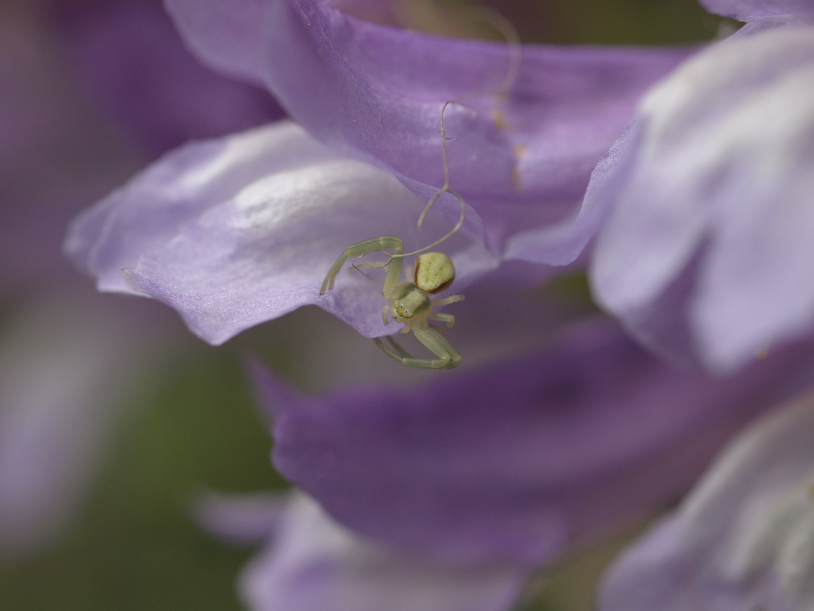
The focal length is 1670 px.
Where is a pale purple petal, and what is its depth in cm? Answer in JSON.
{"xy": [255, 233], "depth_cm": 8.5}
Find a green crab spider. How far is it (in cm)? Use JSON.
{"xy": [410, 299], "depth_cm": 8.6}
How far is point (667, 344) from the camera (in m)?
0.074
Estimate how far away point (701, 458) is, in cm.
10.5
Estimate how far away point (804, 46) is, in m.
0.078
